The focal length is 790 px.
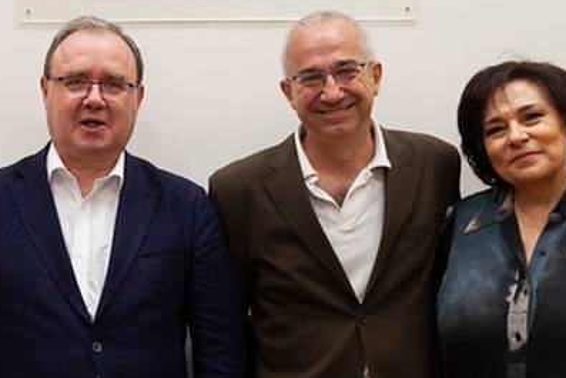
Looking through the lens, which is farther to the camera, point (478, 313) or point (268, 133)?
point (268, 133)

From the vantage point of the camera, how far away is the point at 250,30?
2.10 meters

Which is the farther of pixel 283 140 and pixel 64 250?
pixel 283 140

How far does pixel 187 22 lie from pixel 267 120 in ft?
1.09

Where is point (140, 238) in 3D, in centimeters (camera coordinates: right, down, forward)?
(-30, 11, 165)

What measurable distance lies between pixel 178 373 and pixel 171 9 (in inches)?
37.5

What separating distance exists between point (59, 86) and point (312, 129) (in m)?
0.56

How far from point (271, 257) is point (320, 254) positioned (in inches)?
4.3

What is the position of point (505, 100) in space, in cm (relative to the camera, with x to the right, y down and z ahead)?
(45, -18, 170)

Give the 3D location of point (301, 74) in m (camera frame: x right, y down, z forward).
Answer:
(0.04, -0.25, 1.75)

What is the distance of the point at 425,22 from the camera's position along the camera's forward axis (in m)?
2.16

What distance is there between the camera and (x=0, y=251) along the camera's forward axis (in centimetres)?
161

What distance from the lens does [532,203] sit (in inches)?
67.8

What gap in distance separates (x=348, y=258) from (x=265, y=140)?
1.58 feet

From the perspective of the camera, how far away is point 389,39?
84.6 inches

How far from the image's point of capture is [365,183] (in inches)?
70.9

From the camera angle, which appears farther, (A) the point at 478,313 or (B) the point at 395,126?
(B) the point at 395,126

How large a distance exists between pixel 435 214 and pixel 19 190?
0.92 meters

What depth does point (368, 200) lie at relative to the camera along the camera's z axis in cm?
180

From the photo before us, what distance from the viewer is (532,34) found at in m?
2.21

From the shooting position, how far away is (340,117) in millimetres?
1743
